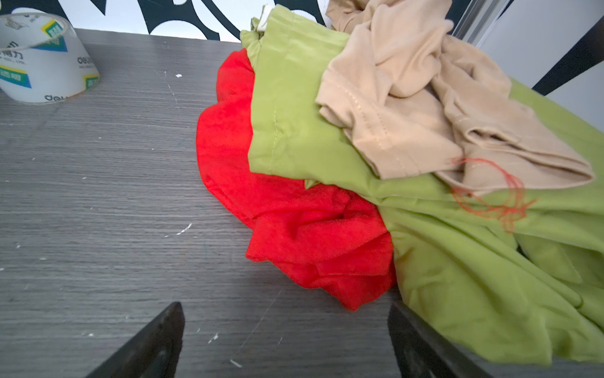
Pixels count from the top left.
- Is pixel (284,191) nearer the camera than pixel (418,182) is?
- No
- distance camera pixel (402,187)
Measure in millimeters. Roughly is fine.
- About 110 mm
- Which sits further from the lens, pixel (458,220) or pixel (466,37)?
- Pixel (466,37)
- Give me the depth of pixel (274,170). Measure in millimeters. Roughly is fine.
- About 128 mm
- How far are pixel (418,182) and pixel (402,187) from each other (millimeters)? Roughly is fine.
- About 8 mm
